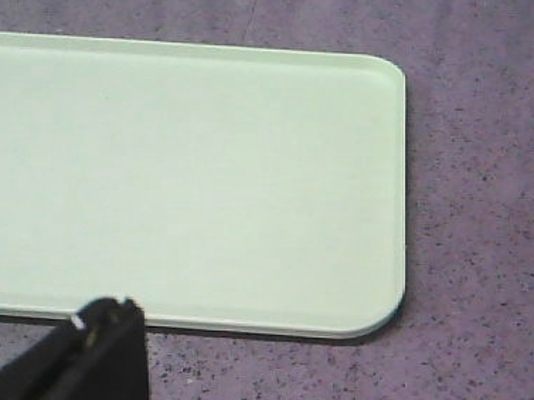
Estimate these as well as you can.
Prompt: I'm aiming for the light-green tray @ (214, 185): left or right from here?
Response: Left.

Prompt: How far forward along the tool axis does the light-green tray @ (214, 185) sit relative to the gripper's fingertips?
Response: Approximately 12 inches.

